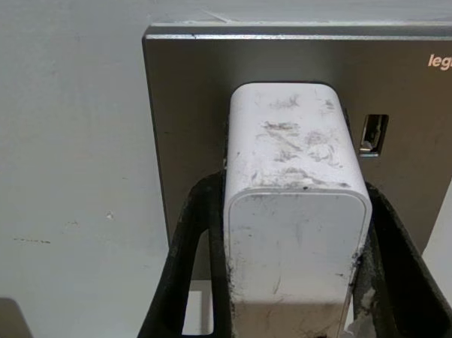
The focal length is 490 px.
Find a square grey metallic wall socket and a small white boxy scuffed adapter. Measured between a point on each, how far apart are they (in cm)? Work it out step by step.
Square grey metallic wall socket: at (404, 71), depth: about 12.3 cm
Small white boxy scuffed adapter: at (297, 208), depth: about 10.1 cm
Gap across the image: about 4.6 cm
Depth gap = 12.3 - 10.1 = 2.2 cm
Straight-line distance = sqrt(gap across the image^2 + depth gap^2) = sqrt(4.6^2 + 2.2^2) = 5.1 cm
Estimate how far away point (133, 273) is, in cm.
19.1
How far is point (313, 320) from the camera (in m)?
0.12
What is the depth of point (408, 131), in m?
0.14
